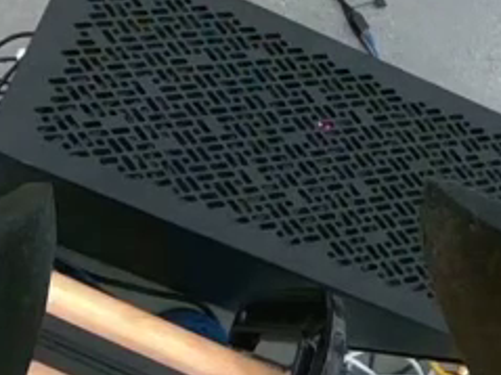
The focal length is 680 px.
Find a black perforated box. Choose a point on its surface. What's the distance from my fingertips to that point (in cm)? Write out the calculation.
Where the fingertips would meet: pixel (235, 210), depth ≈ 10.9 cm
Black perforated box: pixel (273, 135), depth ≈ 66.7 cm
Forward = object depth - fingertip depth = 66.7 - 10.9 = 55.8 cm
Right of the fingertips ≈ 9.1 cm
Down from the fingertips ≈ 2.1 cm
Distance = √(forward² + right² + down²) = √(55.8² + 9.1² + 2.1²) = 56.6 cm
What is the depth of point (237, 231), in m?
0.632
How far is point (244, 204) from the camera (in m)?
0.641
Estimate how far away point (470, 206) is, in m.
0.092
